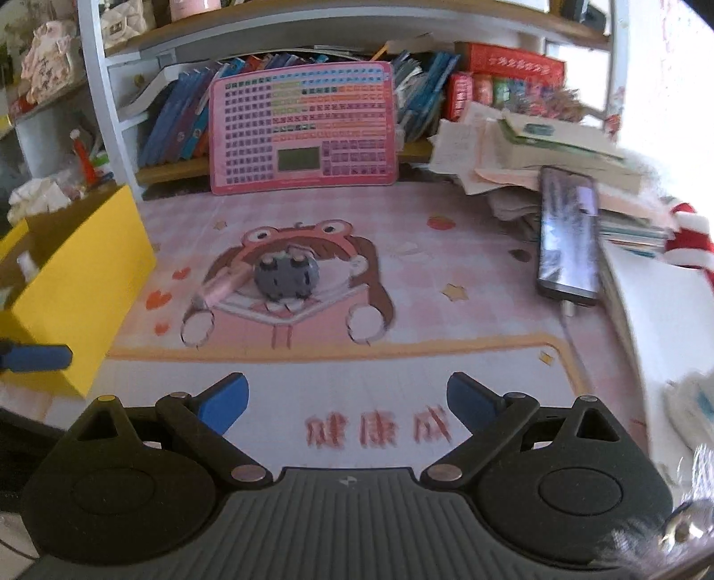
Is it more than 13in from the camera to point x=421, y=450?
nope
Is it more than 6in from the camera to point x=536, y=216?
yep
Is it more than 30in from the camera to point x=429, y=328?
nope
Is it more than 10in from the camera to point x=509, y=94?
yep
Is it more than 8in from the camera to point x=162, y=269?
yep
